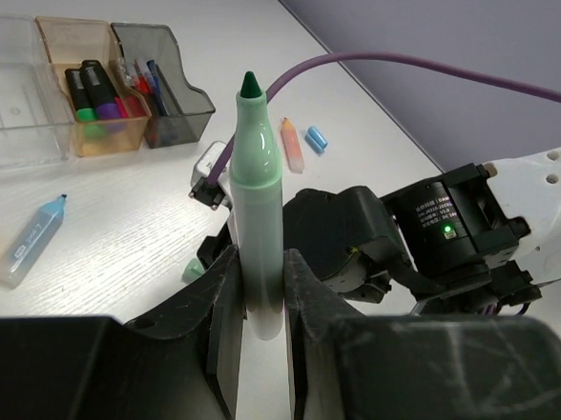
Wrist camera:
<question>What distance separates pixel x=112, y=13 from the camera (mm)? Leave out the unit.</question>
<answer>571</answer>
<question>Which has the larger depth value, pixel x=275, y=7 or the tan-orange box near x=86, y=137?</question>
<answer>pixel x=275, y=7</answer>
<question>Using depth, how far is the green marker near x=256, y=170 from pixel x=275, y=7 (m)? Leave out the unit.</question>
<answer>0.831</answer>
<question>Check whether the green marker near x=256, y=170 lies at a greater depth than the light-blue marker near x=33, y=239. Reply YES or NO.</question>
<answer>NO</answer>
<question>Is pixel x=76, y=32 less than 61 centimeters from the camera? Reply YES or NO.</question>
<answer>YES</answer>
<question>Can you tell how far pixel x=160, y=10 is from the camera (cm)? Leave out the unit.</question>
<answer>62.8</answer>
